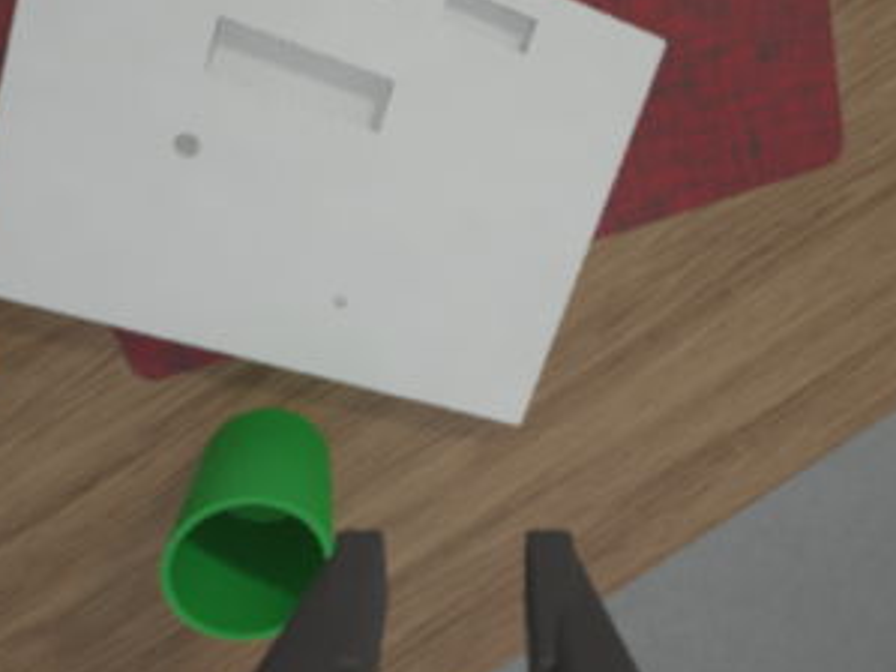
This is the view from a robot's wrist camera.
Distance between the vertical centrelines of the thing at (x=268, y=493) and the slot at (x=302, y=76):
157mm
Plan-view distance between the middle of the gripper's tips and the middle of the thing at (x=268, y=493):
98mm
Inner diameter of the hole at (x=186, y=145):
9mm
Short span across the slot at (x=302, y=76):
19mm
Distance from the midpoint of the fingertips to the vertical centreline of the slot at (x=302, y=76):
74mm
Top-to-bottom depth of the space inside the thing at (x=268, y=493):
66mm
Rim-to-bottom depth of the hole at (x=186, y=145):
6mm
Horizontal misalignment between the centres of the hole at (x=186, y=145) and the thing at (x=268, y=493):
133mm
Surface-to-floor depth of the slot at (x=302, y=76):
8mm
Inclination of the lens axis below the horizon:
69 degrees
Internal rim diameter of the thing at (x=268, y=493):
49mm
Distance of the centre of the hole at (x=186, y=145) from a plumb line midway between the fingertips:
79mm
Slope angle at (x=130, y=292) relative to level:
0 degrees
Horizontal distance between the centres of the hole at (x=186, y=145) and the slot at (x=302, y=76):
46mm
